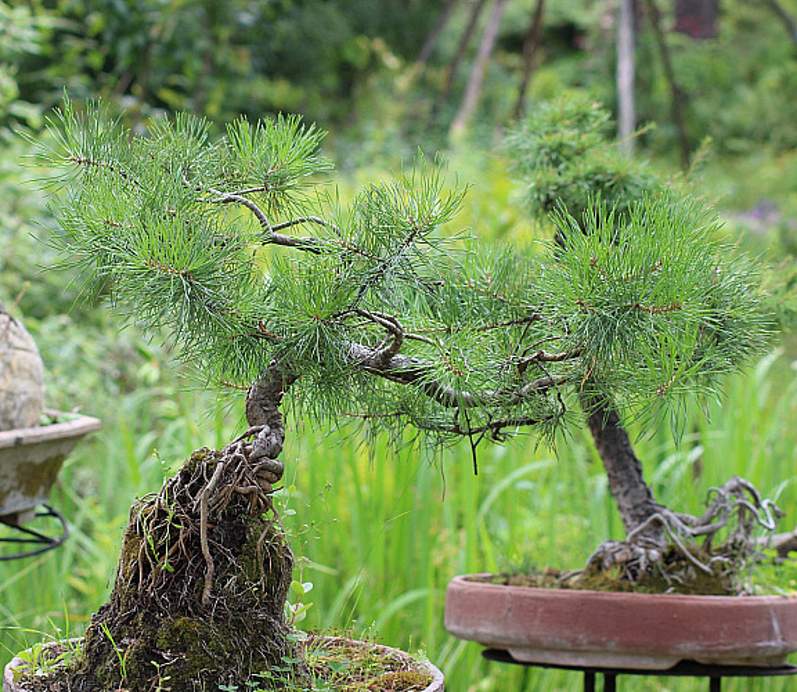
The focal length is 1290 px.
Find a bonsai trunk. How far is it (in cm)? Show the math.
Pixel: (623, 469)
Endpoints: (591, 395), (655, 545)
Apparent size = √((655 − 591)² + (545 − 395)²) = 163 px
Real size ≈ 17.2 cm
Distance = focal length × real size ÷ apparent size = 1290 × 17.2 ÷ 163 = 136.1 cm
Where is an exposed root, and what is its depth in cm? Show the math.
Pixel: (691, 543)
Endpoints: (569, 579), (782, 512)
Apparent size = √((782 − 569)² + (579 − 512)²) = 223 px
Real size ≈ 23.4 cm
Distance = focal length × real size ÷ apparent size = 1290 × 23.4 ÷ 223 = 135.4 cm
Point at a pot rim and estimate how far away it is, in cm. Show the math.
Pixel: (623, 594)
Endpoints: (449, 583), (794, 597)
Apparent size = √((794 − 449)² + (597 − 583)²) = 345 px
Real size ≈ 36.8 cm
Distance = focal length × real size ÷ apparent size = 1290 × 36.8 ÷ 345 = 137.6 cm
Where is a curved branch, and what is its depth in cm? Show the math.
Pixel: (435, 386)
Endpoints: (352, 359), (568, 381)
Apparent size = √((568 − 352)² + (381 − 359)²) = 217 px
Real size ≈ 17.5 cm
Distance = focal length × real size ÷ apparent size = 1290 × 17.5 ÷ 217 = 104.0 cm
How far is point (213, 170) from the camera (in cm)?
105.7
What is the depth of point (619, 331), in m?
0.978
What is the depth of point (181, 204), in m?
0.994
